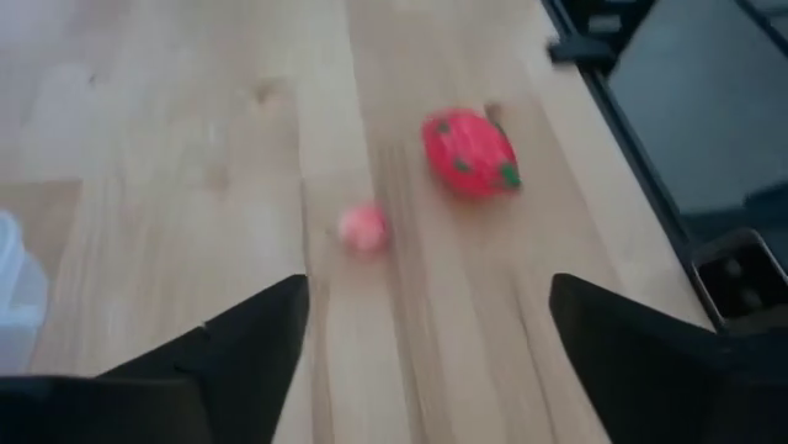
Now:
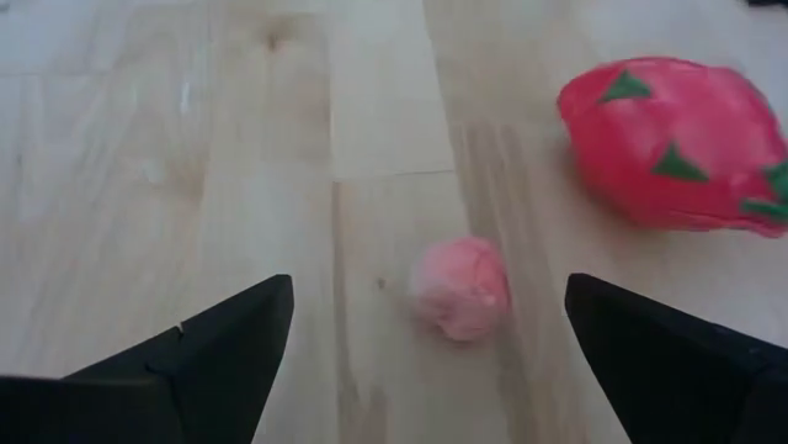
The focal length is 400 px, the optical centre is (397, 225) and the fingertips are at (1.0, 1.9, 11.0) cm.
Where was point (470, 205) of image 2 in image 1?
[376, 187]
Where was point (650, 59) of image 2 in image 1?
[454, 114]
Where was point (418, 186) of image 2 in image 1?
[348, 179]
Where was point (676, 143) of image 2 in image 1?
[460, 154]
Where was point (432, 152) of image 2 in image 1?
[357, 160]
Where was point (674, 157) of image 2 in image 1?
[459, 161]
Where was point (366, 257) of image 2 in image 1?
[319, 218]
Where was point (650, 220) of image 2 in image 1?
[463, 192]
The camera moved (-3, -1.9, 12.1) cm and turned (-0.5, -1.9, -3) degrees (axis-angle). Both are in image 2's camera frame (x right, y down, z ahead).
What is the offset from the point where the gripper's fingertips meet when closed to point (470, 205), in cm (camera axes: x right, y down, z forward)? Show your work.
Match in image 1: (376, 187)
Lens distortion: small
Without the rotation = (376, 187) rotated by (0.5, 1.9, 3) degrees = (391, 183)
Disparity in x = 391 - 470 = -79 px
Pixels from centre = 391 - 397 = -6 px
Depth = (focal length · move right - pixels from centre · move ahead) / disparity = (400 · (-3) - (-6) · 12.1) / (-79) = (-1200 - (-72.6)) / (-79) = -1127.4 / (-79) = 14.3 cm
Right of the camera = (x - centre x) · depth / focal length = (470 - 397) · 14.3 / 400 = 2.6 cm
Down from the camera = (y - centre y) · depth / focal length = (205 - 225) · 14.3 / 400 = -0.7 cm
From the fingertips = (right, down, depth) - fingertips = (2.6, -0.7, 14.3) - (1.0, 1.9, 11.0) = (1.6, -2.6, 3.3) cm
Is that point where the fingertips would close? no
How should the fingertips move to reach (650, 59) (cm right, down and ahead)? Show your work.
Match in image 1: (454, 114)
Lens distortion: small
Without the rotation = (454, 114) rotated by (0.5, 1.9, 3) degrees = (474, 113)
Disparity in x = 474 - 650 = -176 px
Pixels from centre = 474 - 397 = 77 px
Depth = (focal length · move right - pixels from centre · move ahead) / disparity = (400 · (-3) - 77 · 12.1) / (-176) = (-1200 - 931.7) / (-176) = -2131.7 / (-176) = 12.1 cm
Right of the camera ≈ 7.8 cm
Down from the camera ≈ -5.1 cm
From the fingertips = (right, down, depth) - fingertips = (7.8, -5.1, 12.1) - (1.0, 1.9, 11.0) = (6.8, -7.0, 1.1) cm
Is that point where the fingertips would close? no
